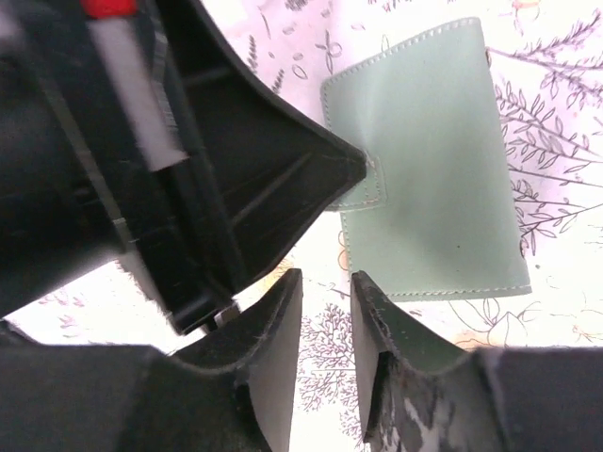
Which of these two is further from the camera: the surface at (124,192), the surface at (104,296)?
the surface at (104,296)
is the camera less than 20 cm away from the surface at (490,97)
yes
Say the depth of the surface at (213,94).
~11.1 cm
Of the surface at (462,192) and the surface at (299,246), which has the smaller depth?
the surface at (462,192)
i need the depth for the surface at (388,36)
~18.7 cm
